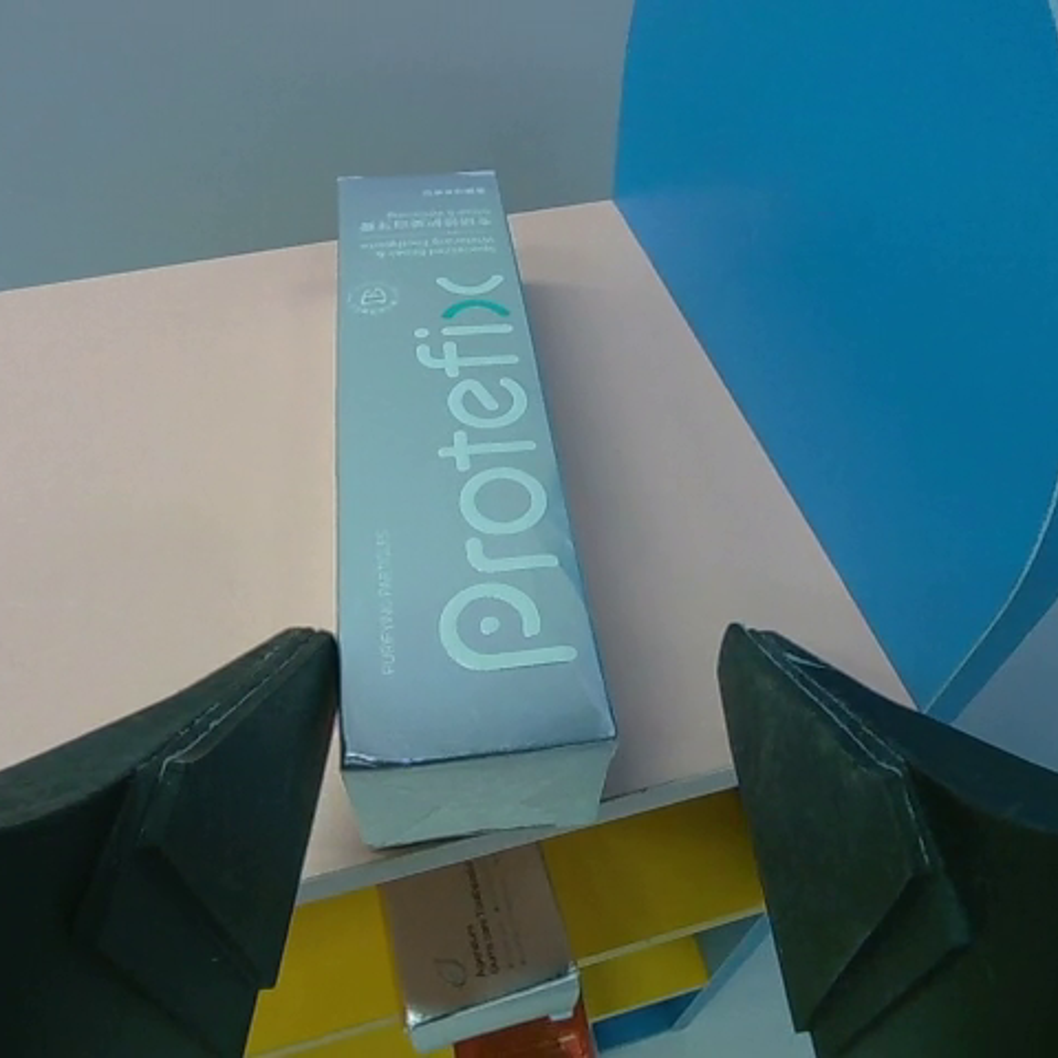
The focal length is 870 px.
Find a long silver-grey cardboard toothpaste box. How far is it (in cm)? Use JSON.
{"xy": [474, 704], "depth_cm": 13.5}
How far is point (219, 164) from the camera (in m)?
0.36
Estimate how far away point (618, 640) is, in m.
0.19
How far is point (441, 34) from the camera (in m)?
0.31
